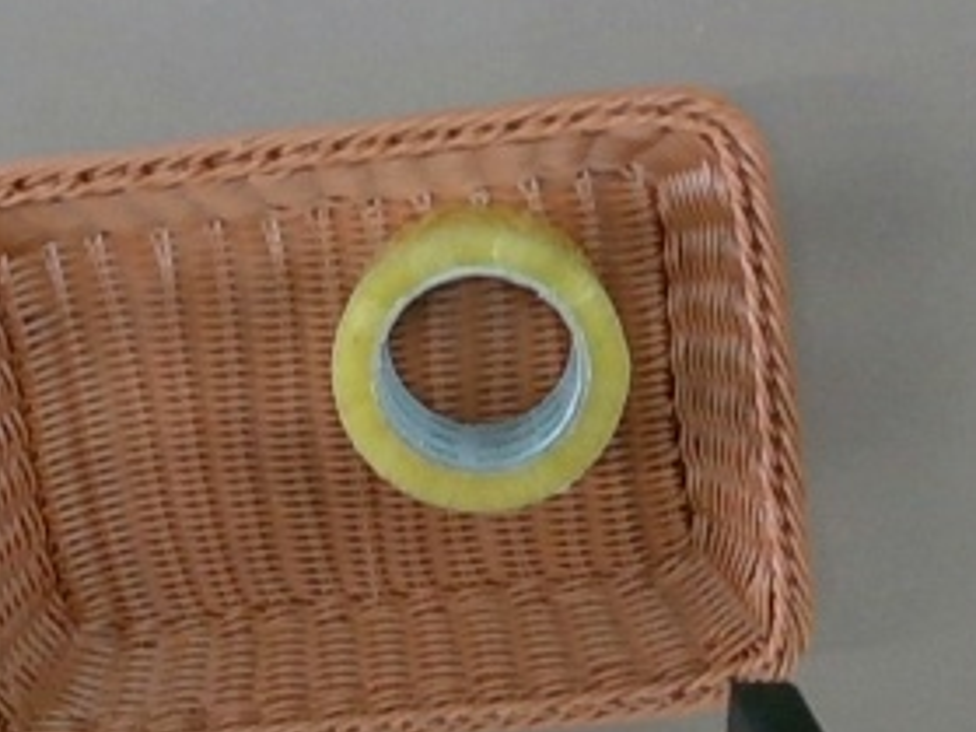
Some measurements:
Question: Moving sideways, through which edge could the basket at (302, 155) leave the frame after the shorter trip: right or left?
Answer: Left.

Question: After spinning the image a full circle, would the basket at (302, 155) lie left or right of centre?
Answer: Left.

